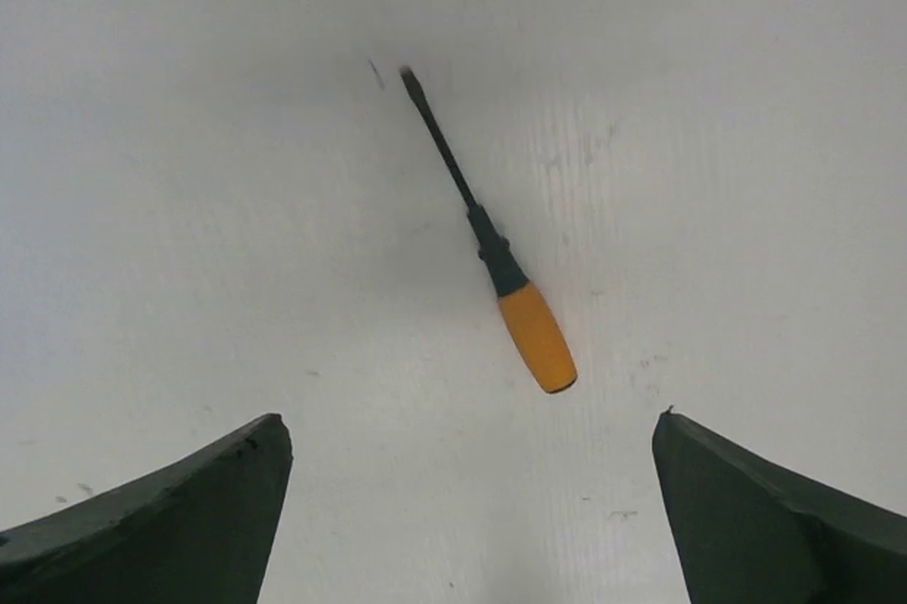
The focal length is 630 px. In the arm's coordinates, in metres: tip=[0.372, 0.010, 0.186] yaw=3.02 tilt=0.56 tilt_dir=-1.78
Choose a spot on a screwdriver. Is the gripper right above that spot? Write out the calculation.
Screwdriver: pixel (490, 239)
Where the gripper would land: (460, 271)
Gap right in the image ≈ 0.014 m
Gap up in the image ≈ 0.017 m
Image right, in the arm's axes = (cos(yaw), sin(yaw)) = (cos(3.02), sin(3.02)) = (-0.993, 0.121)
Image up, in the arm's axes = (-sin(yaw), cos(yaw)) = (-0.121, -0.993)
Move = gap right * image right + gap up * image up = 0.014 * (-0.993, 0.121) + 0.017 * (-0.121, -0.993) = (-0.016, -0.015) m
Goal = tip + move = (0.372, 0.010) + (-0.016, -0.015) = (0.356, -0.005) m
Length of the move = sqrt((-0.016)^2 + (-0.015)^2) = 0.022 m
Lined up (within 0.02 m)? 0.022 >= 0.02, so no
